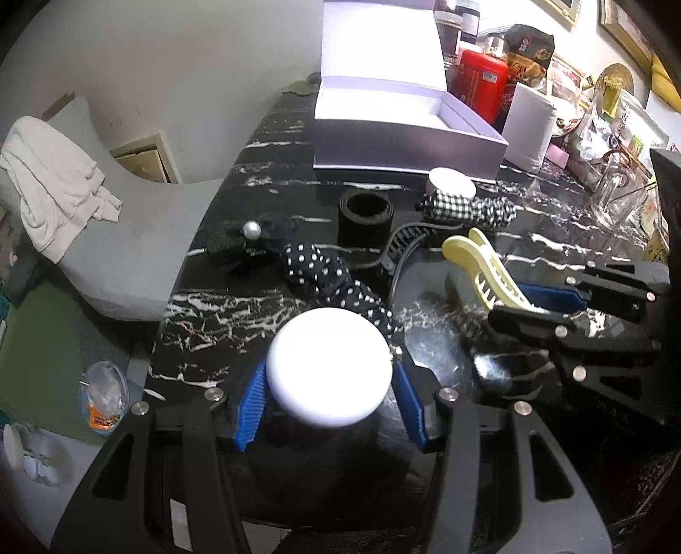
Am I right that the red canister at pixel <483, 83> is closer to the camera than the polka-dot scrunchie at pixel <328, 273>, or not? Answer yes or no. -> no
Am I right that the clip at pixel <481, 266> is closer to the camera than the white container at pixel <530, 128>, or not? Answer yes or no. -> yes
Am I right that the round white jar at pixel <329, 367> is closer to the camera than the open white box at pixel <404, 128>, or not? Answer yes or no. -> yes
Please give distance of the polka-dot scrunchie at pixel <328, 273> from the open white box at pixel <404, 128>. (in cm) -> 17.6 centimetres
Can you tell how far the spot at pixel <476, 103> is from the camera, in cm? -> 36.9 centimetres
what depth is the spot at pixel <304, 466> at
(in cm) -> 11.1 centimetres
